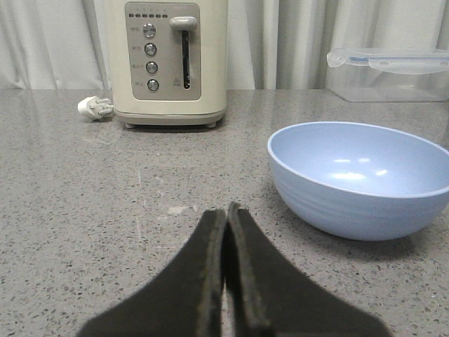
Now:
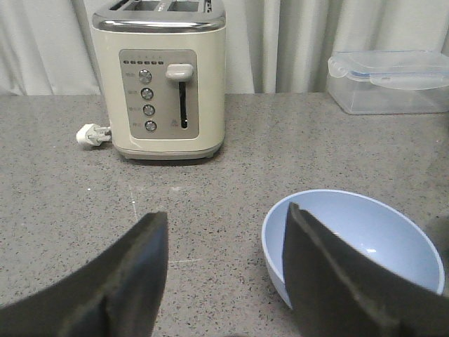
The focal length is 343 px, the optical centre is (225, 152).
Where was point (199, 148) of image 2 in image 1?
[201, 112]
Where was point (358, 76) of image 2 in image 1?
[357, 61]
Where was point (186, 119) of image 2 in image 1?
[188, 79]
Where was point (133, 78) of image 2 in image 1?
[137, 32]
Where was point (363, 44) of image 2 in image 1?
[360, 43]
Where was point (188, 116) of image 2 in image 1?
[190, 75]
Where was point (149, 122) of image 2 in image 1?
[151, 81]
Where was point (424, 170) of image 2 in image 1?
[430, 137]
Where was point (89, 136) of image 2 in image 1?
[90, 106]
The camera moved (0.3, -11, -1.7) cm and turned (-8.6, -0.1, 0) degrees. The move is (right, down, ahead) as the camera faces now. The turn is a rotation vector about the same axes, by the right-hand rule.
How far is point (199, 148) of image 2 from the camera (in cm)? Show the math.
Match in image 1: (201, 112)
Lens distortion: small
With the camera's turn undone = (201, 112) rotated by (8.6, 0.1, 0) degrees = (201, 58)
Disparity in y = 58 − 148 = -90 px
Pixels from centre = 58 − 152 = -94 px
Depth = (focal length × move down − pixels from centre × move ahead) ÷ disparity = (343 × (-11) − (-94) × (-1.7)) ÷ (-90) = (-3773 − 159.8) ÷ (-90) = -3932.8 ÷ (-90) = 43.7 cm
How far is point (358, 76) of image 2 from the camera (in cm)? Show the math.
Match in image 1: (357, 61)
Lens distortion: small
With the camera's turn undone = (357, 61) rotated by (8.6, 0.1, 0) degrees = (365, 3)
Disparity in y = 3 − 76 = -73 px
Pixels from centre = 3 − 152 = -149 px
Depth = (focal length × move down − pixels from centre × move ahead) ÷ disparity = (343 × (-11) − (-149) × (-1.7)) ÷ (-73) = (-3773 − 253.3) ÷ (-73) = -4026.3 ÷ (-73) = 55.2 cm
